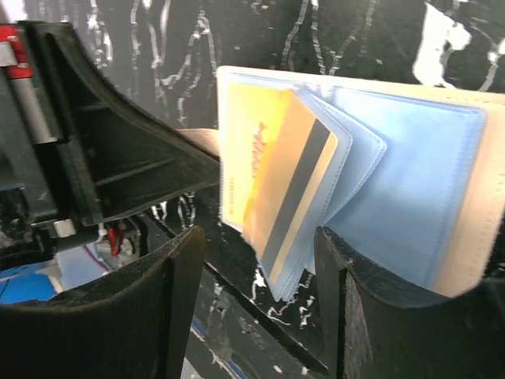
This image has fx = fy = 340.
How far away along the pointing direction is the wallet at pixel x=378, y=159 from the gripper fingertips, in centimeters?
2.1 cm
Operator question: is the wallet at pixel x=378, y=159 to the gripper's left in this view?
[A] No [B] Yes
A
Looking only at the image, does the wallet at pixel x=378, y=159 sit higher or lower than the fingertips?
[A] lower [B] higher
B
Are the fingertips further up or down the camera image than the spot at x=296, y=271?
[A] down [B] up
B
